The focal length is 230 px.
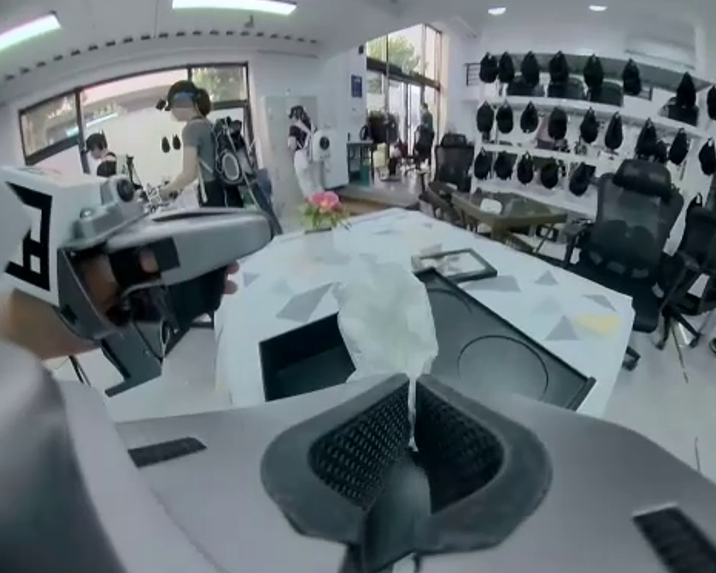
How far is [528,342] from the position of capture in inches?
7.36

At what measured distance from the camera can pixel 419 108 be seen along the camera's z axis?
14.436 feet

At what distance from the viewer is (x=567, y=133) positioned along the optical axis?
42.62 inches

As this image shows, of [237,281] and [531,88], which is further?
[531,88]

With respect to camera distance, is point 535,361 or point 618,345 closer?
point 535,361

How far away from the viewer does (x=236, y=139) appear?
1.16 metres

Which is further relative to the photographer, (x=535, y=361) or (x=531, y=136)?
(x=531, y=136)

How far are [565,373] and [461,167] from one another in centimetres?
261.3

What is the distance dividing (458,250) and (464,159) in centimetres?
224.5

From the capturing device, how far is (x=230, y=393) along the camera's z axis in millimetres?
284

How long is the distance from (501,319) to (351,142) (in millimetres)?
4682

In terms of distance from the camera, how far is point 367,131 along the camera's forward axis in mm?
4096

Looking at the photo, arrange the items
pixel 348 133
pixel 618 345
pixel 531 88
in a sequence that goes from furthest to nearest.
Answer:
pixel 348 133 > pixel 531 88 > pixel 618 345

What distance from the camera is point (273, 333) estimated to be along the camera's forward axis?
0.36m

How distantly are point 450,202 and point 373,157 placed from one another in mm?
3262

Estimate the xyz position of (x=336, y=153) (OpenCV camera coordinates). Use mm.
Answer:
(-446, -2257, 3700)

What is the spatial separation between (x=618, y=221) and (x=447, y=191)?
134.6cm

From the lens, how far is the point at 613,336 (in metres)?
0.22

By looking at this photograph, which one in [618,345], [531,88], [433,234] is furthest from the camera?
[531,88]

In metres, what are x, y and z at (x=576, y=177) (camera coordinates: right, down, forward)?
(1.554, -0.780, 1.114)

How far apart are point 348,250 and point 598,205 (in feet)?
4.69

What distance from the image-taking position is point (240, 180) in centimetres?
125.1

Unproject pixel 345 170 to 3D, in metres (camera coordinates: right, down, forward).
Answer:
(-0.283, -2.069, 3.954)
